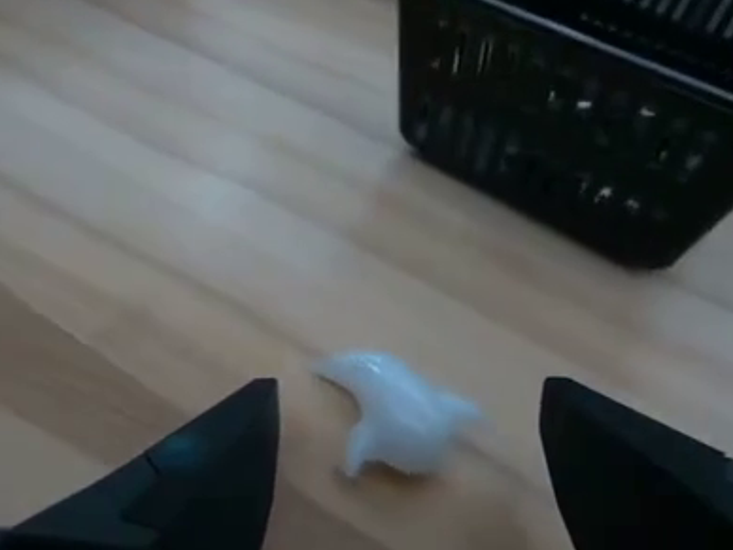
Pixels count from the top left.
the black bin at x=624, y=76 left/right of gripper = right
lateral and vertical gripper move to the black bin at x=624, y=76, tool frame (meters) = right by 0.049, then up by 0.053
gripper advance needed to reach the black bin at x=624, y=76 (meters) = 0.046
